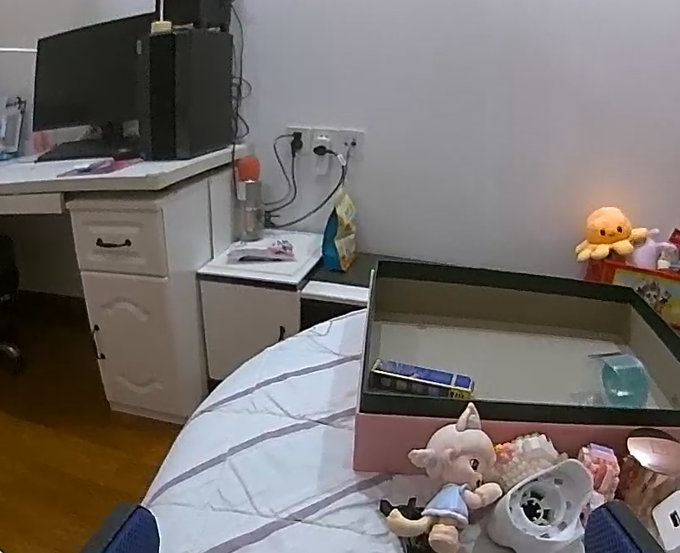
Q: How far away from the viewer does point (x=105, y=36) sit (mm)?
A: Depth: 1446 millimetres.
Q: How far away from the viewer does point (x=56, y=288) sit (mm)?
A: Depth: 2062 millimetres.
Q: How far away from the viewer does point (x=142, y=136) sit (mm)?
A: Depth: 1338 millimetres.
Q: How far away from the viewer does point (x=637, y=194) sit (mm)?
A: Depth: 1380 millimetres.
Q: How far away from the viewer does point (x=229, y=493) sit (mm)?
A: Depth: 283 millimetres.
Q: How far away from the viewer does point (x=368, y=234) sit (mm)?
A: Depth: 1644 millimetres.
